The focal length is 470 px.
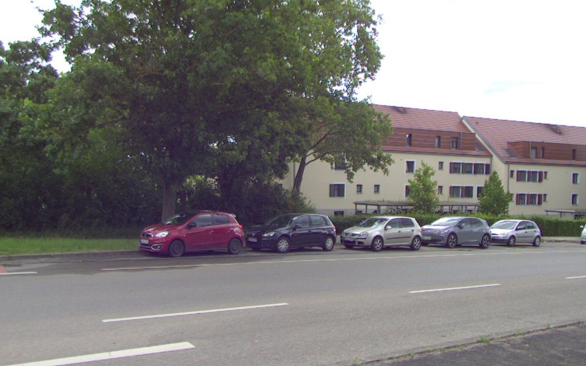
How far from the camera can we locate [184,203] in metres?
27.9

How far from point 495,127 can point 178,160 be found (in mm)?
58887

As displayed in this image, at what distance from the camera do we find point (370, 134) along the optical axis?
32846 millimetres

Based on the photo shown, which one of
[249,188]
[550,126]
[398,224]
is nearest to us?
[398,224]

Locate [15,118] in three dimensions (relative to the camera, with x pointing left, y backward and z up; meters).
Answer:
(11.07, -17.74, 2.51)

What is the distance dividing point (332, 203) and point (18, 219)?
117ft

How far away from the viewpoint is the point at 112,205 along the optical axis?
23.2m

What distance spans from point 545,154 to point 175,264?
65698 mm

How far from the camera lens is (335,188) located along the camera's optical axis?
5242 cm

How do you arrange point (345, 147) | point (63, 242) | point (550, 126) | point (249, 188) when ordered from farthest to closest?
point (550, 126), point (345, 147), point (249, 188), point (63, 242)

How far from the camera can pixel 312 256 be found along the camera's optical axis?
15225 mm

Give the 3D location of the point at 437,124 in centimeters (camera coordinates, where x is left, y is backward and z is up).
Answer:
(-1830, -6396, 718)

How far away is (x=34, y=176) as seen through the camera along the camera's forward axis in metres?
20.9

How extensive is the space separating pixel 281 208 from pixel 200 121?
13.6 metres

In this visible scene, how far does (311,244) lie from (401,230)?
4.12 m

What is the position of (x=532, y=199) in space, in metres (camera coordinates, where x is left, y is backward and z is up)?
(-30.41, -64.84, -2.18)

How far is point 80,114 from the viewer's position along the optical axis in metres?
15.1

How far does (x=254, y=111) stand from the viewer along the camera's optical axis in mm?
17846

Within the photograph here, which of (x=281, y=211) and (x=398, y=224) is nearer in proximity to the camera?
(x=398, y=224)

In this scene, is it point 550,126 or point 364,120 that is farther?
point 550,126

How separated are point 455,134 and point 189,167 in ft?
164

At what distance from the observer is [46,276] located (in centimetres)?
915

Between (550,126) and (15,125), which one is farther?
(550,126)
